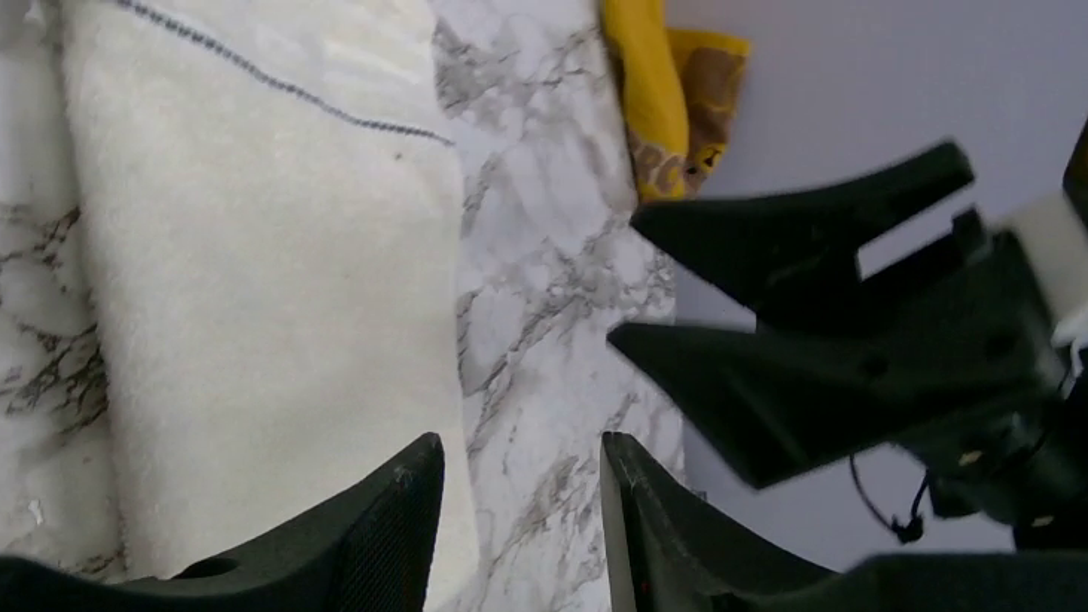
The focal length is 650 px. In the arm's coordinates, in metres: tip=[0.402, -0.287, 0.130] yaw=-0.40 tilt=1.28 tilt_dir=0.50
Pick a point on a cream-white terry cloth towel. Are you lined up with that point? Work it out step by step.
Cream-white terry cloth towel: pixel (264, 149)
Spot straight below the gripper: (220, 422)
Offset right in the picture ≈ 0.017 m
Offset up in the picture ≈ 0.085 m
Picture right, in the arm's axes = (cos(yaw), sin(yaw)) = (cos(-0.40), sin(-0.40)) = (0.921, -0.389)
Picture up, in the arm's axes = (-sin(yaw), cos(yaw)) = (0.389, 0.921)
Move = offset right × picture right + offset up × picture up = 0.017 × (0.921, -0.389) + 0.085 × (0.389, 0.921) = (0.049, 0.072) m
Target = tip + move = (0.402, -0.287) + (0.049, 0.072) = (0.451, -0.215) m
Distance to move = √(0.049² + 0.072²) = 0.087 m
Lined up (within 0.02 m)? 0.087 ≥ 0.02, so no
